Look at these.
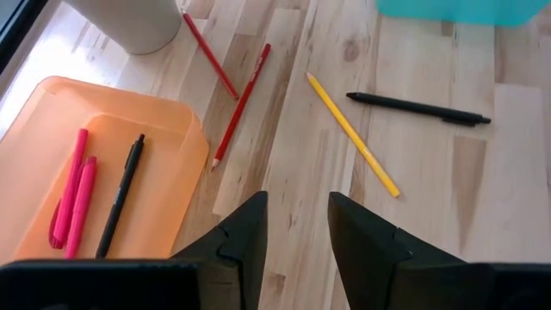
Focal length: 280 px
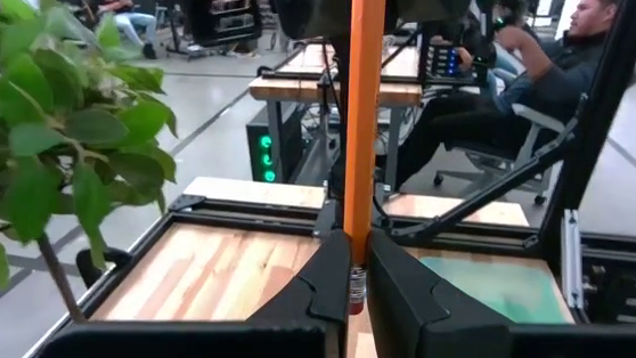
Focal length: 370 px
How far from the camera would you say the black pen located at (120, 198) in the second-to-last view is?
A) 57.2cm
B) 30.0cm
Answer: B
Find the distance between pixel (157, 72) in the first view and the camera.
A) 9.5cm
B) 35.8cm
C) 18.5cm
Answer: B
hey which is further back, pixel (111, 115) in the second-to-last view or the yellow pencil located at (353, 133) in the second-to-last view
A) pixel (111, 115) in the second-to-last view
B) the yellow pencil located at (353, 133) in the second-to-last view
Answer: A
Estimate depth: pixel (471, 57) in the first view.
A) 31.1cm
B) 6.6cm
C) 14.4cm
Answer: A
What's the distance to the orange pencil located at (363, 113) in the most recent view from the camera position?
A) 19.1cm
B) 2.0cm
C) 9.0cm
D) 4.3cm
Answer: C
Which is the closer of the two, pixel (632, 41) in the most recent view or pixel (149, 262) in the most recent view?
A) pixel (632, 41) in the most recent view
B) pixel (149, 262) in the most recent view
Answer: A
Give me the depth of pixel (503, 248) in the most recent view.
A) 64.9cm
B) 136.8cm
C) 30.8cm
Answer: A
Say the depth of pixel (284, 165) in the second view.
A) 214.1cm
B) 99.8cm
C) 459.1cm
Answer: A
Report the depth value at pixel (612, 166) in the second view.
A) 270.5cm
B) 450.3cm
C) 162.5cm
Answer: A
